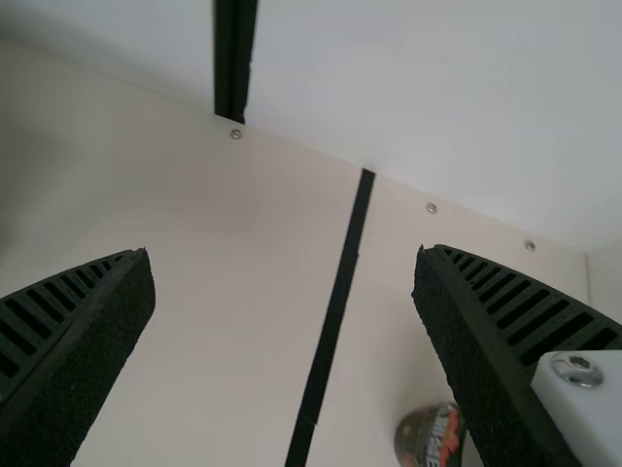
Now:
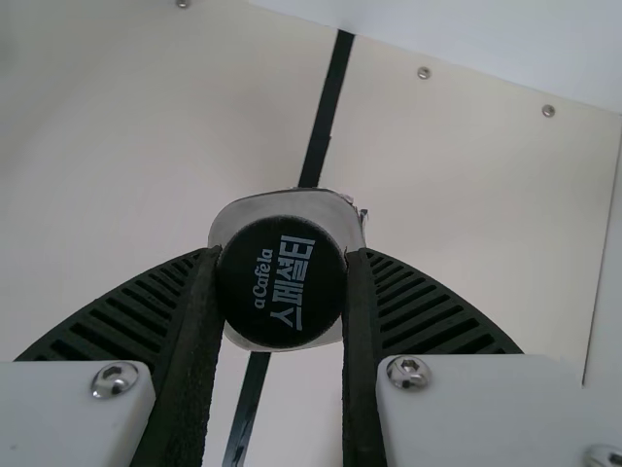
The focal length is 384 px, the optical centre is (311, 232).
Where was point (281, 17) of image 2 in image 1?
[316, 154]
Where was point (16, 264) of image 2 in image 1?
hidden
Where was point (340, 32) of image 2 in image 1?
[364, 171]
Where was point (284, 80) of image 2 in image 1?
[318, 204]
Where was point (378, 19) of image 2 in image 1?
[398, 165]
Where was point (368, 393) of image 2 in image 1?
on the gripper
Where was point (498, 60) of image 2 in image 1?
[490, 203]
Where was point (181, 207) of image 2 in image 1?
[221, 311]
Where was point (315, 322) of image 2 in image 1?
moved
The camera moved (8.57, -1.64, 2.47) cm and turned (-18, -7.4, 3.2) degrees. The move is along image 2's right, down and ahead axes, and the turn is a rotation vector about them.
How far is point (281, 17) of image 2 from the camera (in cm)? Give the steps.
Same point in image 1: (316, 154)
Lens distortion: small
Without the rotation = (316, 154) rotated by (18, 7.4, -3.2) degrees = (361, 11)
Disparity in x = 361 - 281 = 80 px
Pixels from centre = 361 - 311 = 50 px
Depth = (focal length × move right - pixels from centre × move ahead) / disparity = (384 × 8.57 - 50 × 2.47) / 80 = (3290.88 - 123.5) / 80 = 3167.38 / 80 = 39.6 cm
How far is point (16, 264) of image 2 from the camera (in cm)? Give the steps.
Same point in image 1: hidden, so can't triangulate
Estimated depth ≈ 34.1 cm
